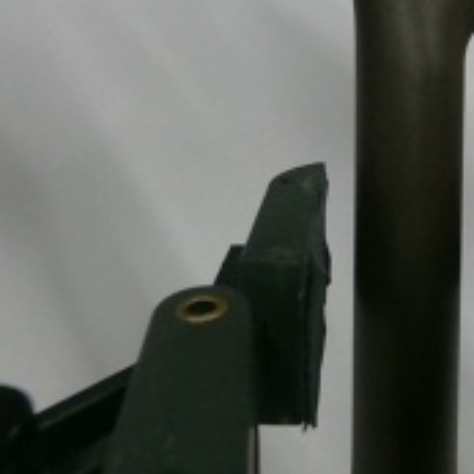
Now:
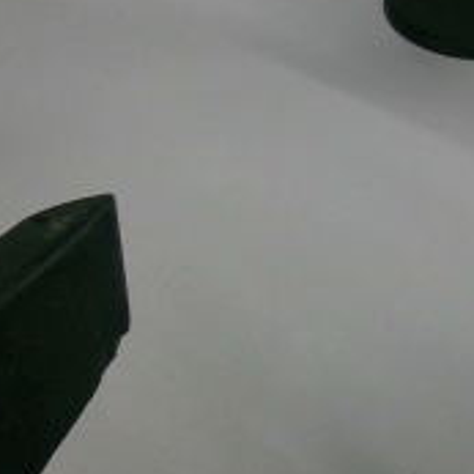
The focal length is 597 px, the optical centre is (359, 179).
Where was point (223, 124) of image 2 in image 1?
out of view
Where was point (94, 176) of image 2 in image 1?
hidden
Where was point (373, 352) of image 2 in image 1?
out of view
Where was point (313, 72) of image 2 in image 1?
out of view
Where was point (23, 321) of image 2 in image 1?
on the gripper
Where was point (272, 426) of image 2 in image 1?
out of view
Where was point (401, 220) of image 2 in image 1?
out of view
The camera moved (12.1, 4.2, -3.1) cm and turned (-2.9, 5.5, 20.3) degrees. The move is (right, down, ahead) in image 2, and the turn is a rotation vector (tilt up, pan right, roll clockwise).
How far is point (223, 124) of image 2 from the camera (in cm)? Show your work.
Match in image 1: out of view, so can't triangulate
Estimated depth ≈ 22.9 cm
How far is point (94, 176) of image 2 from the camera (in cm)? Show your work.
Match in image 1: hidden, so can't triangulate
Estimated depth ≈ 21.1 cm
